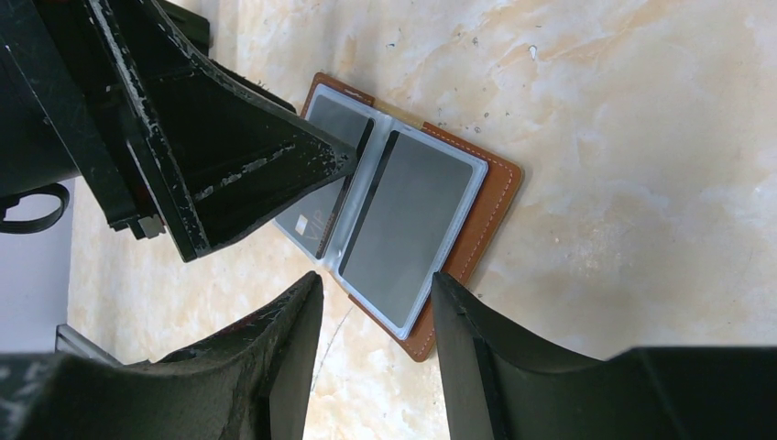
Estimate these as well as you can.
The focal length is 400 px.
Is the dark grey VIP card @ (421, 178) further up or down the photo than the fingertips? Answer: Up
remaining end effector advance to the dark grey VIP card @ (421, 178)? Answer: Around 5.7 centimeters
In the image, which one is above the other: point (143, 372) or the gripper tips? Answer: The gripper tips
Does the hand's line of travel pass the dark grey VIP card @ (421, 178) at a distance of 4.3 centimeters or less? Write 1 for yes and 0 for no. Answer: 1
